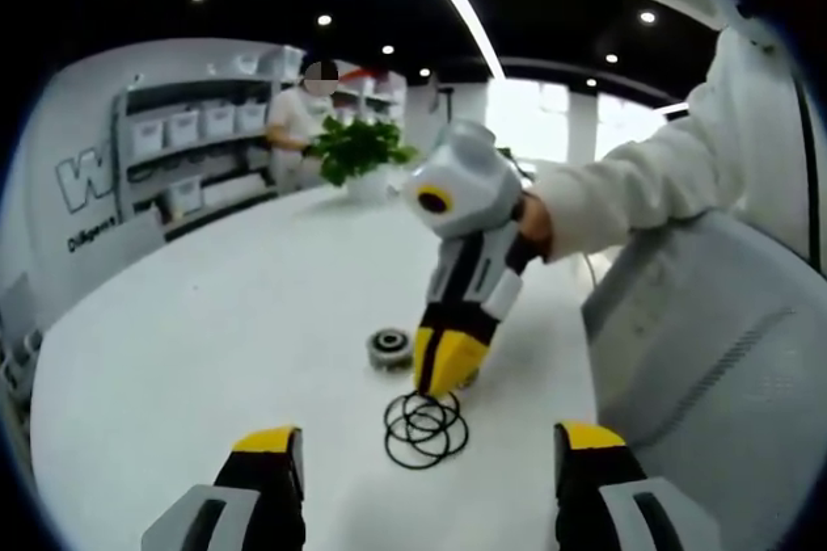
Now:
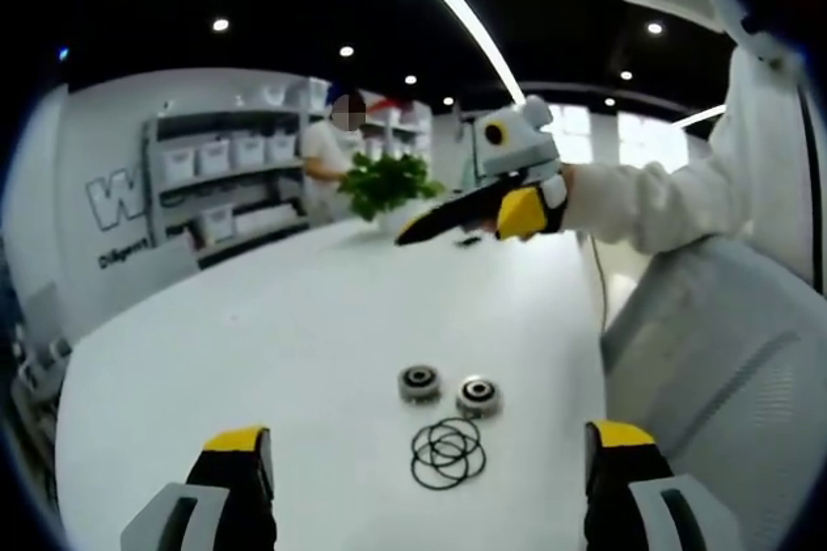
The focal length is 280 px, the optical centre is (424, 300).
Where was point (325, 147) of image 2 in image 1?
[293, 114]
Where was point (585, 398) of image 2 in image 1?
[569, 366]
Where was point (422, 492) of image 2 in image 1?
[398, 471]
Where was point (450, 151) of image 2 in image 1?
[423, 121]
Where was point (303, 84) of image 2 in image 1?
[277, 52]
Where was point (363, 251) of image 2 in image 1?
[332, 217]
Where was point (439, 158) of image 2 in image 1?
[412, 126]
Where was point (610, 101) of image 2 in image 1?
[591, 82]
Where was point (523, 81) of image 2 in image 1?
[504, 57]
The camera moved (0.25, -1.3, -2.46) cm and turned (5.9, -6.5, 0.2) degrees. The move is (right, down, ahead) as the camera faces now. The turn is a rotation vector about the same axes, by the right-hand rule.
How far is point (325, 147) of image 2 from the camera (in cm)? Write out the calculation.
Same point in image 1: (293, 114)
Lens distortion: too large to triangulate
Depth by eye ≈ 136.1 cm
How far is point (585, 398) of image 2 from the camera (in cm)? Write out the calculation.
Same point in image 1: (569, 366)
Lens distortion: too large to triangulate
Depth by eye ≈ 23.6 cm
